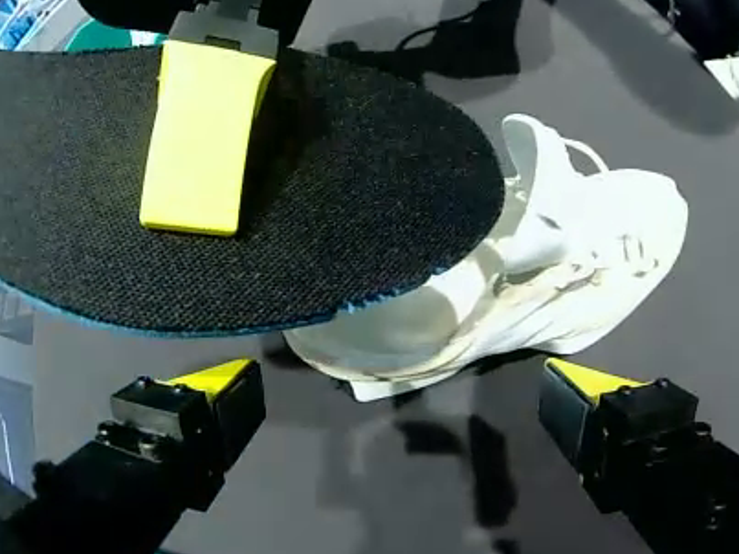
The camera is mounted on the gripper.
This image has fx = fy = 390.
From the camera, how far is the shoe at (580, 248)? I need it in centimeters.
18.1 cm.
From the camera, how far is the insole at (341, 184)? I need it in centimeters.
9.1 cm.
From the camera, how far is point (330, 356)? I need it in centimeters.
20.0 cm.
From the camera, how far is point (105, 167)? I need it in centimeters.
7.0 cm.
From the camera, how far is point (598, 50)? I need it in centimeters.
32.3 cm.
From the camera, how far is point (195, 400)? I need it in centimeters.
7.2 cm.
